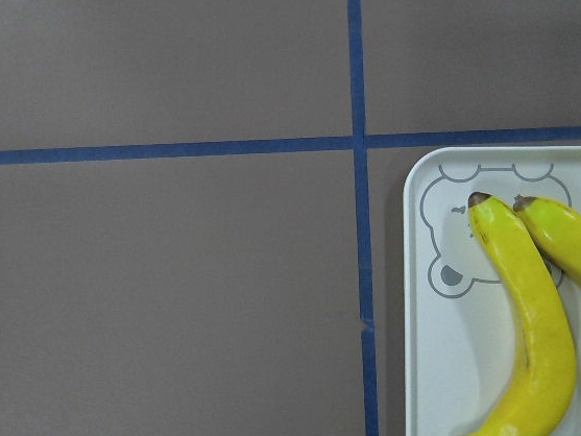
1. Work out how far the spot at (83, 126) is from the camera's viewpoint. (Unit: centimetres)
35.2 cm.
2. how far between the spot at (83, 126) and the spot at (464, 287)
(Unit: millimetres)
Roughly 305 mm in a straight line.
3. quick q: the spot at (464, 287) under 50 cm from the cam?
yes
